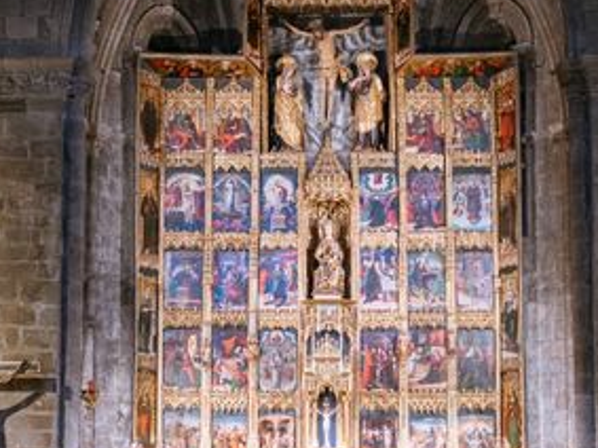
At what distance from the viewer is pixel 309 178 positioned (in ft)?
93.4

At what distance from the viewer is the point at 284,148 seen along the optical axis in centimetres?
2917

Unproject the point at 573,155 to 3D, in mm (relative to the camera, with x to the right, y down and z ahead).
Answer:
(3870, -967, 22823)

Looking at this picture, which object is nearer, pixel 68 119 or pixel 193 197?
pixel 68 119

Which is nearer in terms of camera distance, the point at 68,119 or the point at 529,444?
the point at 68,119

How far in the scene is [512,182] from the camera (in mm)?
28228

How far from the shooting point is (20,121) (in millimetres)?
22478

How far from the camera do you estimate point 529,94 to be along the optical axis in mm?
28115

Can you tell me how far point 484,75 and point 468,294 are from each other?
397 cm

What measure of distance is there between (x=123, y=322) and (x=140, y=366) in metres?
0.82

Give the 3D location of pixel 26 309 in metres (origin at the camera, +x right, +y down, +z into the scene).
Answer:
(-3.70, 1.16, 21.97)

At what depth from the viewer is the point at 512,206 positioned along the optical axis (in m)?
28.1

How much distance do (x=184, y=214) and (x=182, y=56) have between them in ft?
9.25

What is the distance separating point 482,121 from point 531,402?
17.0 feet

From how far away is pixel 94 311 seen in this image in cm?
2664

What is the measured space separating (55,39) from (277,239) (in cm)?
733

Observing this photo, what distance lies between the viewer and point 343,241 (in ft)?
93.5

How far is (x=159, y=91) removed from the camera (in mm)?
28940

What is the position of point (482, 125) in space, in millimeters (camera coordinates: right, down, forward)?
(3273, -1749, 28845)

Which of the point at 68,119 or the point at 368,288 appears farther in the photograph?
the point at 368,288

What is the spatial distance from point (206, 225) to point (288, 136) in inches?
87.4
